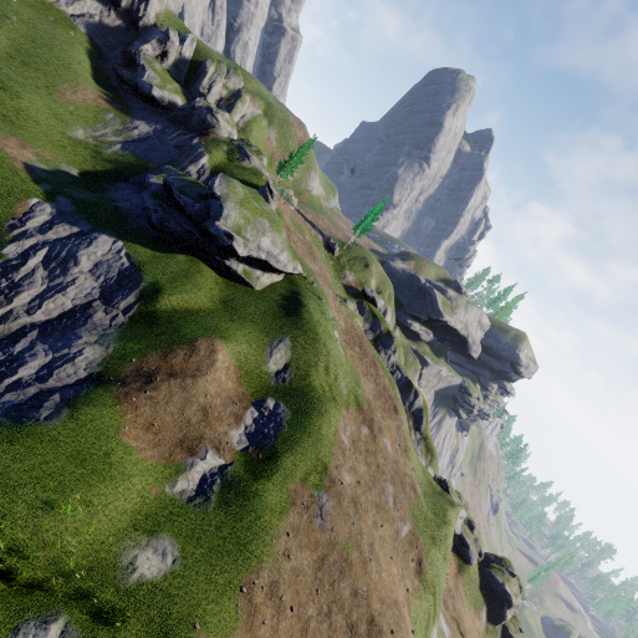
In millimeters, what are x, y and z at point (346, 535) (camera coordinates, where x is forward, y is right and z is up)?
(24503, 1661, -13440)

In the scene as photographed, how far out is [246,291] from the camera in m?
36.9

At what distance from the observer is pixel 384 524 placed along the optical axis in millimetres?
28056

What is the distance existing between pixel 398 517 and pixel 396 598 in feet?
20.4

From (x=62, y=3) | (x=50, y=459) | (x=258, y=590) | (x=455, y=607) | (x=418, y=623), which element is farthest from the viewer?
(x=62, y=3)

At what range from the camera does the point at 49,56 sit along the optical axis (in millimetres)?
47353

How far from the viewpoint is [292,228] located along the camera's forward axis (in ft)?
176

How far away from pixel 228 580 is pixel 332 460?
1150 centimetres

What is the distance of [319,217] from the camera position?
72.0 meters

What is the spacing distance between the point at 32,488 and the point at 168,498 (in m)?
6.27

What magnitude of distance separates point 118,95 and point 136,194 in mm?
22735

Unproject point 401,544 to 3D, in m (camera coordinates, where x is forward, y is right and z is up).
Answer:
(28.07, 5.74, -15.90)

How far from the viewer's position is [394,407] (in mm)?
41450

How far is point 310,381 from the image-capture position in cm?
3352

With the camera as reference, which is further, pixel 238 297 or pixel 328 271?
pixel 328 271

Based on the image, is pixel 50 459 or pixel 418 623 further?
pixel 418 623

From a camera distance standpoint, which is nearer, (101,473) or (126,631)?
(126,631)

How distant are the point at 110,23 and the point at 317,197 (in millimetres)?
41551

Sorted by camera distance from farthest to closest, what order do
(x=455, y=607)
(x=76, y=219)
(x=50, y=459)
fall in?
(x=455, y=607), (x=76, y=219), (x=50, y=459)

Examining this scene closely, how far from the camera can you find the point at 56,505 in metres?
16.1

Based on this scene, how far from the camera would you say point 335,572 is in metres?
22.1

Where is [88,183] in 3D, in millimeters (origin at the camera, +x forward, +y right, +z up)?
(39983, -23692, 13915)

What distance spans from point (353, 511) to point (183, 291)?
68.5 feet
